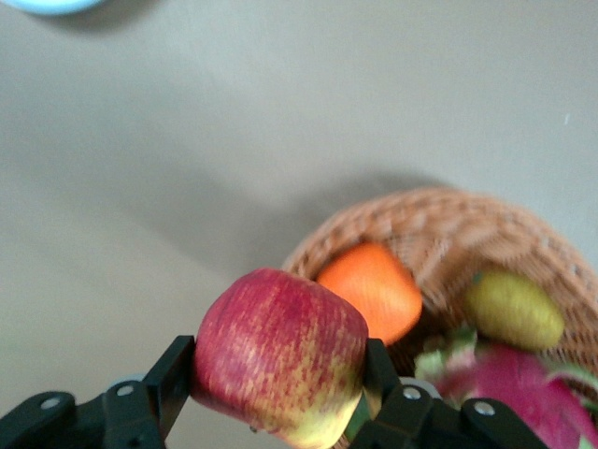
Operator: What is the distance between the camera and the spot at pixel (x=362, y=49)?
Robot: 11.2 inches, roughly.
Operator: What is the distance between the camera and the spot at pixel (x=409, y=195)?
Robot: 9.3 inches, roughly.
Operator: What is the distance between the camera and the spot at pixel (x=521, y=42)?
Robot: 10.7 inches, roughly.
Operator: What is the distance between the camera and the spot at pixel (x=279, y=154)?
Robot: 12.1 inches, roughly.
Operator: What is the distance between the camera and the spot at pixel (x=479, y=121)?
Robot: 11.2 inches, roughly.
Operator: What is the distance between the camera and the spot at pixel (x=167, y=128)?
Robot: 12.4 inches, roughly.
